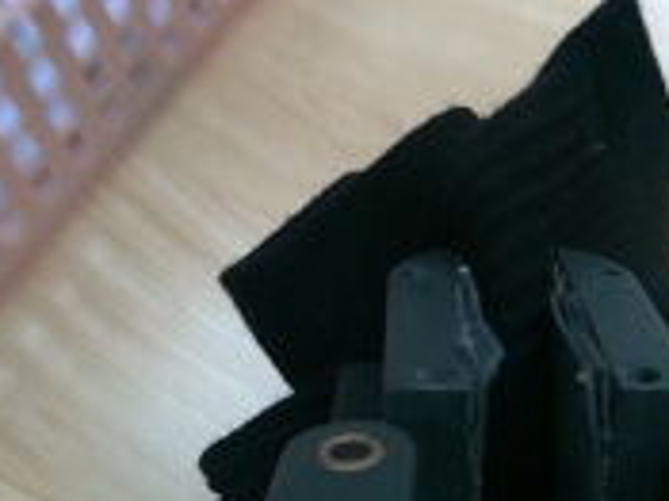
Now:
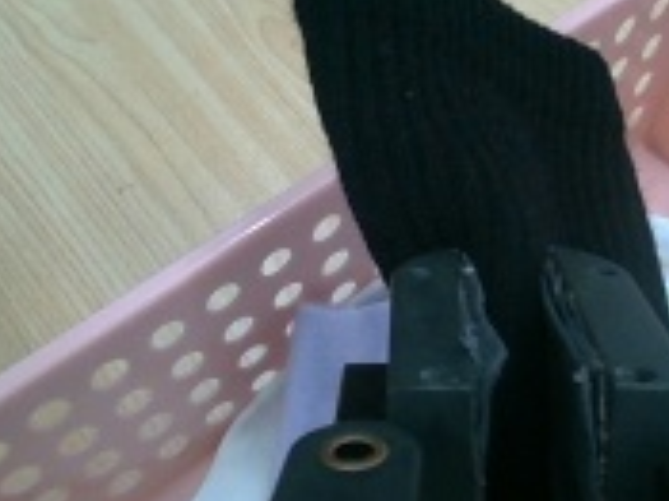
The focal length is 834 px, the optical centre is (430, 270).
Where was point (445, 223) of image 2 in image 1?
moved
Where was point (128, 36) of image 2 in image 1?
out of view
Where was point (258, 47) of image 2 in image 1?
out of view
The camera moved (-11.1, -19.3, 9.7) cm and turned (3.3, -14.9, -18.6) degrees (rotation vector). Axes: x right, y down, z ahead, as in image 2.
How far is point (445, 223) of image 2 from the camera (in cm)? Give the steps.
Same point in image 1: it moved, so can't triangulate
Depth ≈ 11.9 cm
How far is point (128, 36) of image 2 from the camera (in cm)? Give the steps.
Same point in image 1: out of view, so can't triangulate
Depth ≈ 33.3 cm
